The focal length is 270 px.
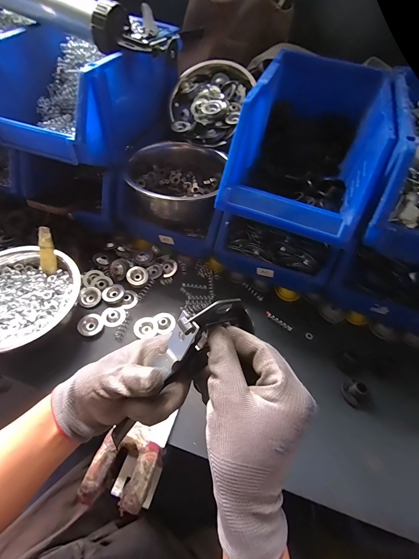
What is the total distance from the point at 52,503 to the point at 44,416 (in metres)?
0.250

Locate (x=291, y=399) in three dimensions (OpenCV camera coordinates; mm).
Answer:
(53, 79, 177)

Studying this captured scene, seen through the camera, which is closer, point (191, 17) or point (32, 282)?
point (32, 282)

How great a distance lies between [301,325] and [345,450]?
0.193 m

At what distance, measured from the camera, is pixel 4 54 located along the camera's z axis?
42.9 centimetres

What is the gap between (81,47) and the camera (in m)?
0.504

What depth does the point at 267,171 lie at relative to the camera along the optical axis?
0.495 meters

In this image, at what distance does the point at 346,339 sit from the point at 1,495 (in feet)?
1.582

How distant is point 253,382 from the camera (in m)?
0.199

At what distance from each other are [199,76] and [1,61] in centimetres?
35.9

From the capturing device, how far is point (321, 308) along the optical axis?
0.501m

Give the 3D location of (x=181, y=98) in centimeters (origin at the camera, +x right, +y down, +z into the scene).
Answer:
(-5.9, -38.0, 56.8)

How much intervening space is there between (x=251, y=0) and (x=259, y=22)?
4.3 centimetres

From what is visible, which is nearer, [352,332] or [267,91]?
[267,91]

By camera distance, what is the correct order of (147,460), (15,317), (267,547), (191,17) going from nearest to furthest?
(267,547)
(147,460)
(15,317)
(191,17)

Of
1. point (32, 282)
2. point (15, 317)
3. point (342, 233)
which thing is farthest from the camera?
point (32, 282)

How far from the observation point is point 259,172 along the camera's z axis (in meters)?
0.497

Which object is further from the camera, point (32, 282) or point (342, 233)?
point (32, 282)

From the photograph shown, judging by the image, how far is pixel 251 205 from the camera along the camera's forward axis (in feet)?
1.285

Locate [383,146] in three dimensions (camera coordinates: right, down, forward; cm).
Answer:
(22.2, -16.9, 34.5)

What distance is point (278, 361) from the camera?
0.194 m

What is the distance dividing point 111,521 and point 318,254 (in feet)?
1.785

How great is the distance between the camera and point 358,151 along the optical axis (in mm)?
429
